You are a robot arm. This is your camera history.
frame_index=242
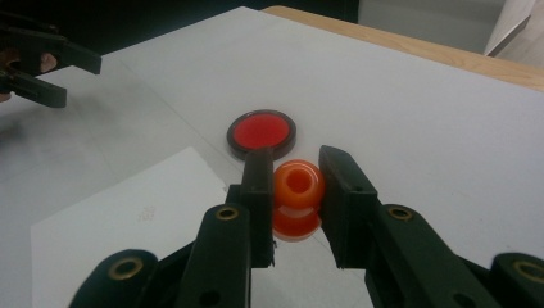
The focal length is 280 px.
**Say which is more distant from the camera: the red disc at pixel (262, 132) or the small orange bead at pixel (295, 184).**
the red disc

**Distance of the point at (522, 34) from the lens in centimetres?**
about 177.4 centimetres

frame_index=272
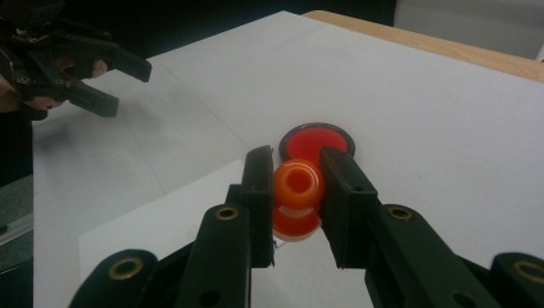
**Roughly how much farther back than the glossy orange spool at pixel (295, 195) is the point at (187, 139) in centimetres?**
about 21.9 centimetres

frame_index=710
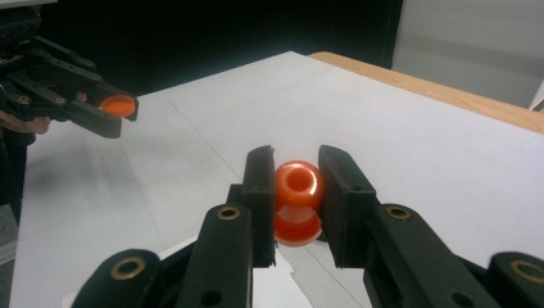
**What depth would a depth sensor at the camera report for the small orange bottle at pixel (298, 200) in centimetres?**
about 9.1 centimetres

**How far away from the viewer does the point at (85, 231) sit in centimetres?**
about 25.0 centimetres

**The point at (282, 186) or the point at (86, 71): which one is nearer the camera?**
the point at (282, 186)

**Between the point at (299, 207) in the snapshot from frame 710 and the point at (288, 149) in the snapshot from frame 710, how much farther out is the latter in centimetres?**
about 23.4 centimetres

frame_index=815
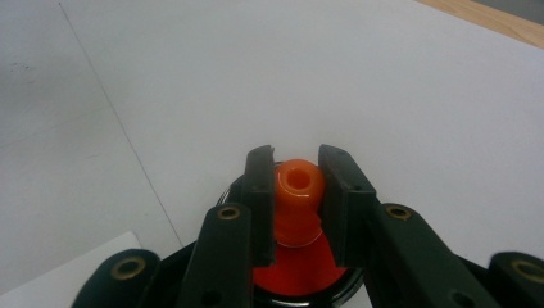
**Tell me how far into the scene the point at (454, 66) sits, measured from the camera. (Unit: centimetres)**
about 20.9 centimetres

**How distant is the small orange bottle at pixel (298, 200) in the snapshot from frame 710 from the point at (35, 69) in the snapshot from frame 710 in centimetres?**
about 27.9 centimetres

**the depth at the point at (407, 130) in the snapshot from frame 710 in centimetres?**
about 33.7 centimetres

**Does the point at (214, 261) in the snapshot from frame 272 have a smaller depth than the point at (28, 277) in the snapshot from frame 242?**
yes

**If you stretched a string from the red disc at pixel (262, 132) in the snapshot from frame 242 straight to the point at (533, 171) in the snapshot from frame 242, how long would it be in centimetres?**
about 22.8 centimetres

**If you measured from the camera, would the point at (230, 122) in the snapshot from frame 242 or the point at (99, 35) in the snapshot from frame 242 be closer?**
the point at (230, 122) in the snapshot from frame 242

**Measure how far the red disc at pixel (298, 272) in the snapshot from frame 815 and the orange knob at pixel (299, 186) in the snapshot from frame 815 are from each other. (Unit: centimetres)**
about 3.3 centimetres

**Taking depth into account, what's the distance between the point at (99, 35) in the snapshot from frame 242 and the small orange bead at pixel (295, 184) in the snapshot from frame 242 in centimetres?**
about 61.4 centimetres

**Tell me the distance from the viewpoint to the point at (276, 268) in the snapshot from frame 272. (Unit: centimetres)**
about 18.9 centimetres

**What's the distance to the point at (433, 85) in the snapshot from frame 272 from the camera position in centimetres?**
about 32.8 centimetres

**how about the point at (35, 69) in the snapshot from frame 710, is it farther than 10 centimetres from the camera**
yes

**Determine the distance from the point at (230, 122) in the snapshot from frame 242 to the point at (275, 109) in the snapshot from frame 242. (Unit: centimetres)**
about 5.3 centimetres

